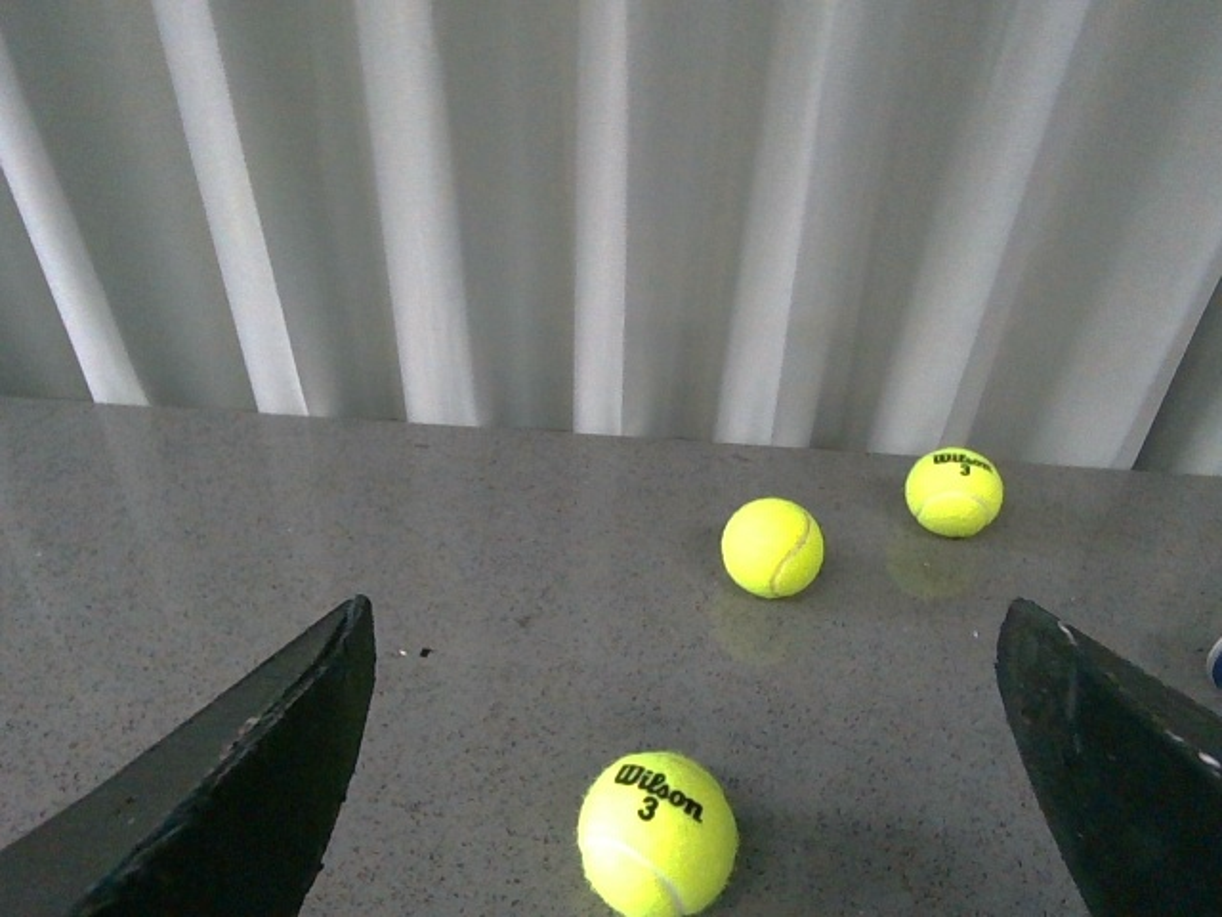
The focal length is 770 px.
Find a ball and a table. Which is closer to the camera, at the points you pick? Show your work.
Ball: at (655, 835), depth ≈ 30.3 cm
Table: at (287, 516), depth ≈ 57.0 cm
Compare the depths: 30.3 < 57.0
Closer to the camera: ball
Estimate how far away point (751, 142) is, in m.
0.56
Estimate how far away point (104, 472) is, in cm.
61.2
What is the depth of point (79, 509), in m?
0.57
